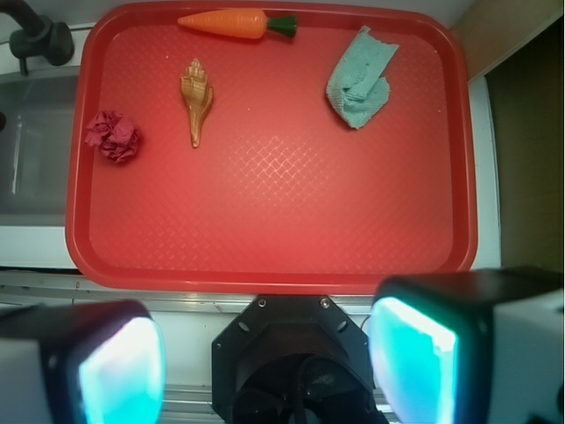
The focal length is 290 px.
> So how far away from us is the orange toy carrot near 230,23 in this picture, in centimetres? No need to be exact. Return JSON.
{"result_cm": 29}
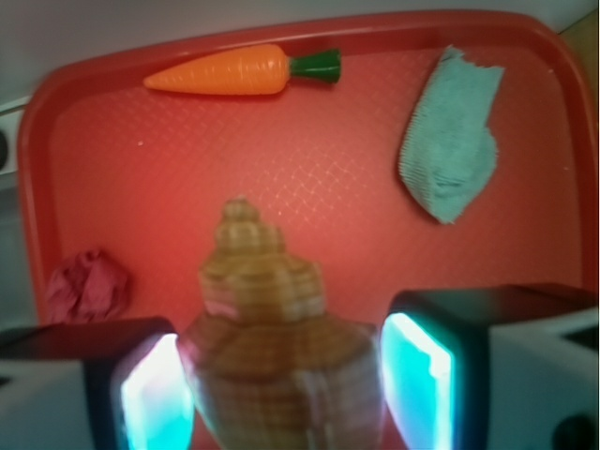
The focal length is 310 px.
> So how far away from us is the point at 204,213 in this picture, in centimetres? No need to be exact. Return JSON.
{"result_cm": 21}
